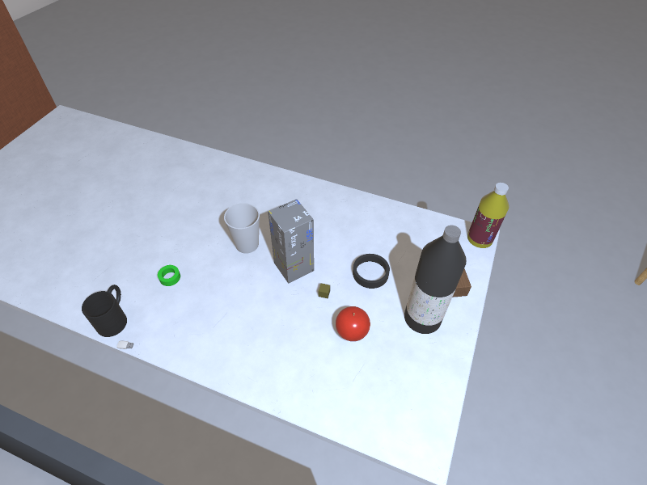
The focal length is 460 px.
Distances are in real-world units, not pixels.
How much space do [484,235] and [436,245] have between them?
1.209 feet

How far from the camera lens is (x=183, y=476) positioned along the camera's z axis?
59.81 inches

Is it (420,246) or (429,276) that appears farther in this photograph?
(420,246)

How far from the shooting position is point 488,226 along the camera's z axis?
1157 mm

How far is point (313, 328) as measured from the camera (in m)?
1.065

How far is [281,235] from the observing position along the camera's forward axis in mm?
1022

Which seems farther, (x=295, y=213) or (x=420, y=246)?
(x=420, y=246)

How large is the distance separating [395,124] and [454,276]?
2024 mm

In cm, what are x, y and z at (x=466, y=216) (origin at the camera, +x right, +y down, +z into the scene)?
(70.6, -13.0, 227.7)

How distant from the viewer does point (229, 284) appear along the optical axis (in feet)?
3.738

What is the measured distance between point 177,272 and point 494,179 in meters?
1.868

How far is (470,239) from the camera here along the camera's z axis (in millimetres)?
1228

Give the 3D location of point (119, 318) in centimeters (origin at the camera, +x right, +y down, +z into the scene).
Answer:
(-45.7, 16.9, 103.1)

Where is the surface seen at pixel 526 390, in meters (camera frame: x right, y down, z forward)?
(0.759, 0.551, 1.718)

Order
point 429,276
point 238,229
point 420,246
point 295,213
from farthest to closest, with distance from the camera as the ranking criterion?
point 420,246, point 238,229, point 295,213, point 429,276

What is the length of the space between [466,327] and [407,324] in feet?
0.449

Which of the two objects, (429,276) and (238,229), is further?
(238,229)

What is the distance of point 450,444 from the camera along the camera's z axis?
2.973 feet

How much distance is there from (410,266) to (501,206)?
0.863 ft

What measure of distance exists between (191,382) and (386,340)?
439mm

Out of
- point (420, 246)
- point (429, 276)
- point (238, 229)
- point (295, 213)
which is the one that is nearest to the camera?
point (429, 276)

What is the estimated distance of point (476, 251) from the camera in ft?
3.984

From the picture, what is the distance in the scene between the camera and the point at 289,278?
1130mm
